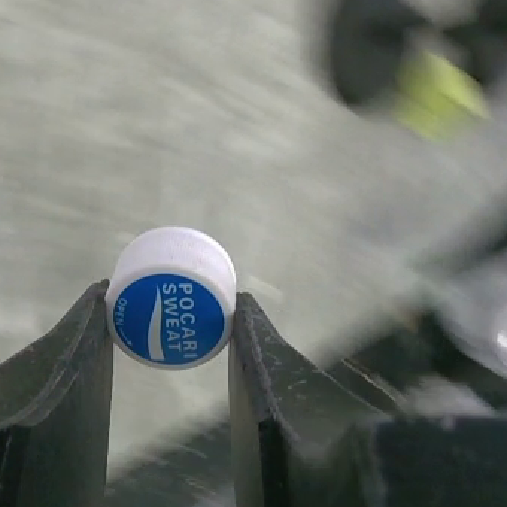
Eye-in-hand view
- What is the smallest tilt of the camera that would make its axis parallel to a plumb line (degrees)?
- About 39 deg
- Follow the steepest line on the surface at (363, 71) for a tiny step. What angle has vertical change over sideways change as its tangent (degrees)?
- About 5 deg
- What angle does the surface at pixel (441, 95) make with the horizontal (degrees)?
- About 85 deg
